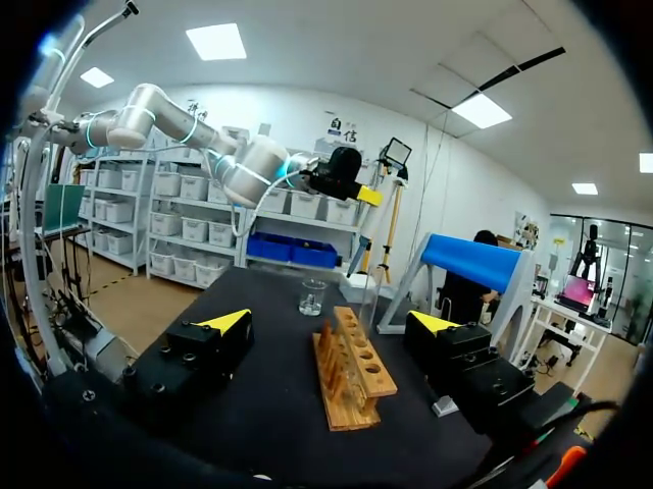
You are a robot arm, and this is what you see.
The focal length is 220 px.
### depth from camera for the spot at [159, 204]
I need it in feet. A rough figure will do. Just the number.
7

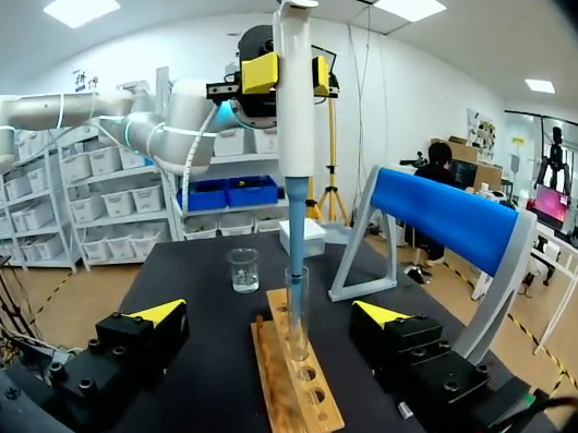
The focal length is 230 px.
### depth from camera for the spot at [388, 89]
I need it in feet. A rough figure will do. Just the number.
8

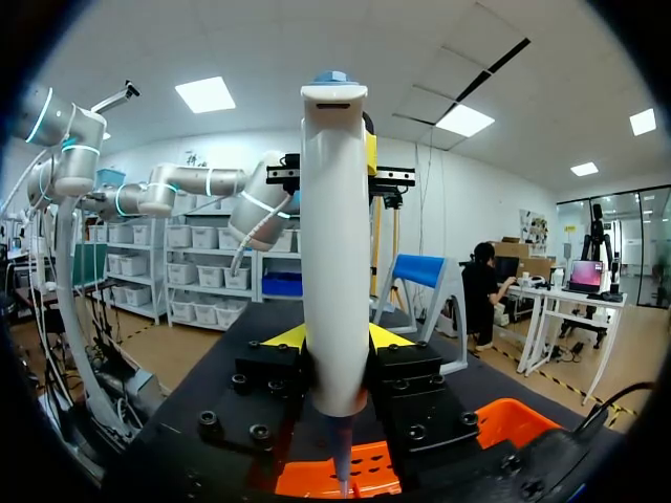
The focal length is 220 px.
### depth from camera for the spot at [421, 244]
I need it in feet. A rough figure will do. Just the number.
10

